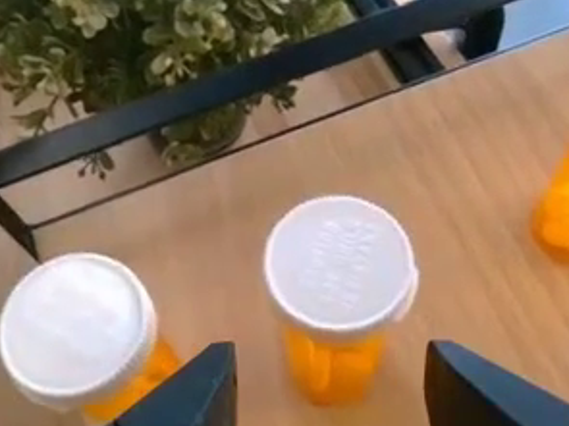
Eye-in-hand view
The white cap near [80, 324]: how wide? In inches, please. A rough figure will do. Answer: 1 in.
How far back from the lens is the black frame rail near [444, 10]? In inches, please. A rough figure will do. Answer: 7 in.
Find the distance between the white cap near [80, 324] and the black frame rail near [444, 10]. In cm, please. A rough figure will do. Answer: 13 cm.
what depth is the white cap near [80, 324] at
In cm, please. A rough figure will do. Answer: 11 cm.
